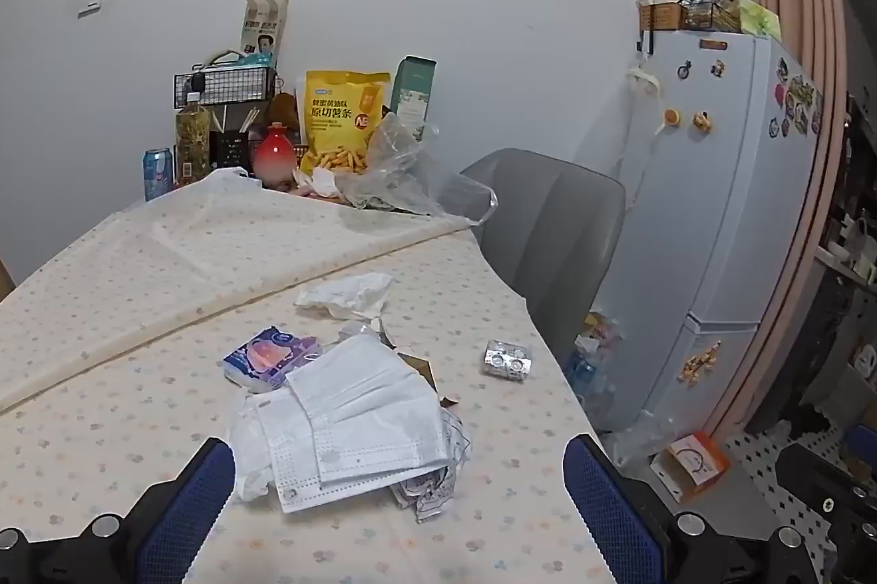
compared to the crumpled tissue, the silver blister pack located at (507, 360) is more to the right in this shot.
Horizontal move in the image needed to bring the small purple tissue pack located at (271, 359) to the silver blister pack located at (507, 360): right.
